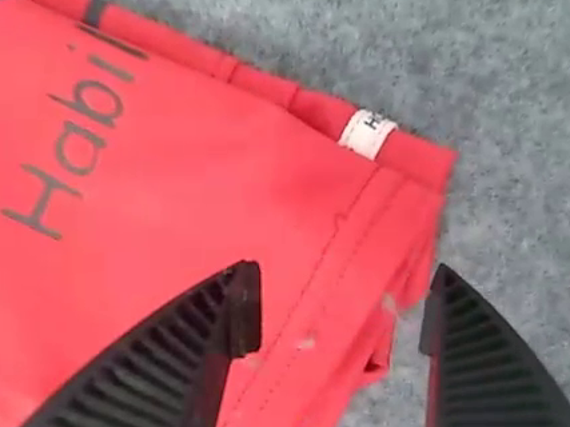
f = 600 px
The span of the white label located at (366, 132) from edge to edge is 1.1cm.
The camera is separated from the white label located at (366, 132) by 16.0cm.
